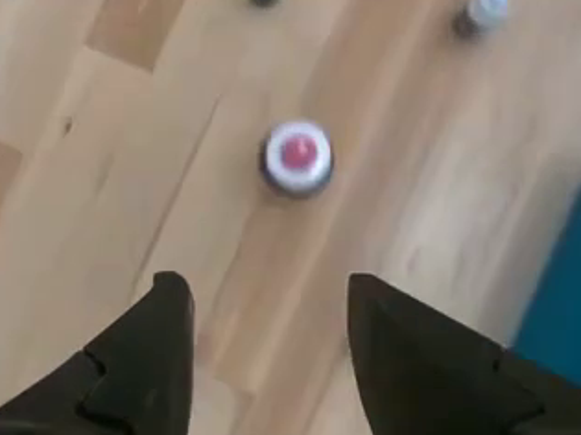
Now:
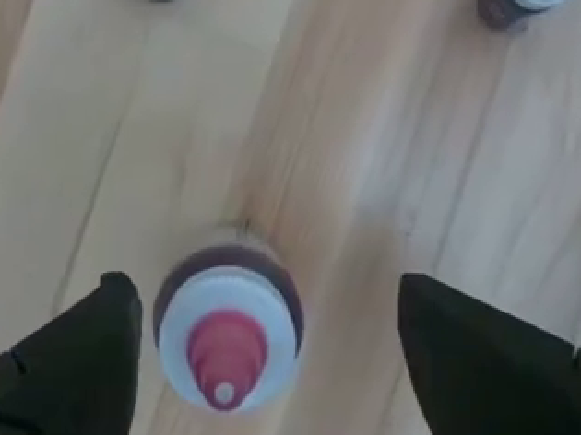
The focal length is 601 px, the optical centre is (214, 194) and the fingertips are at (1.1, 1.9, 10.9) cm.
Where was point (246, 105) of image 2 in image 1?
[306, 75]
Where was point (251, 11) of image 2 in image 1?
[315, 18]
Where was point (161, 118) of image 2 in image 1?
[254, 79]
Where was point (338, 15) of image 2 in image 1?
[367, 25]
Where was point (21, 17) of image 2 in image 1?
[175, 12]
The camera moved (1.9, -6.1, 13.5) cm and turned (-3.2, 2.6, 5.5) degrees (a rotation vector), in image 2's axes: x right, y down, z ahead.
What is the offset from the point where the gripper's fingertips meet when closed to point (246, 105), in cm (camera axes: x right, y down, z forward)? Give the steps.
Same point in image 1: (306, 75)
Lens distortion: small
Corrected for the turn = (306, 75) rotated by (3.2, -2.6, -5.5) degrees = (266, 33)
Parallax in y = 33 - 105 = -72 px
Pixels from centre = 33 - 194 = -161 px
Depth = (focal length × move down - pixels from centre × move ahead) / parallax = (601 × (-6.1) - (-161) × 13.5) / (-72) = (-3666.1 - (-2173.5)) / (-72) = -1492.6 / (-72) = 20.7 cm
Right of the camera = (x - centre x) × depth / focal length = (246 - 214) × 20.7 / 601 = 1.1 cm
Down from the camera = (y - centre y) × depth / focal length = (105 - 194) × 20.7 / 601 = -3.1 cm
From the fingertips = (right, down, depth) - fingertips = (1.1, -3.1, 20.7) - (1.1, 1.9, 10.9) = (0.0, -5.0, 9.8) cm
Is that point where the fingertips would close? no
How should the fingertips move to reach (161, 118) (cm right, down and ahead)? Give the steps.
Same point in image 1: (254, 79)
Lens distortion: small
Corrected for the turn = (254, 79) rotated by (3.2, -2.6, -5.5) degrees = (214, 42)
Parallax in y = 42 - 118 = -76 px
Pixels from centre = 42 - 194 = -152 px
Depth = (focal length × move down - pixels from centre × move ahead) / parallax = (601 × (-6.1) - (-152) × 13.5) / (-76) = (-3666.1 - (-2052)) / (-76) = -1614.1 / (-76) = 21.2 cm
Right of the camera = (x - centre x) × depth / focal length = (161 - 214) × 21.2 / 601 = -1.9 cm
Down from the camera = (y - centre y) × depth / focal length = (118 - 194) × 21.2 / 601 = -2.7 cm
From the fingertips = (right, down, depth) - fingertips = (-1.9, -2.7, 21.2) - (1.1, 1.9, 10.9) = (-3.0, -4.6, 10.3) cm
Is that point where the fingertips would close? no
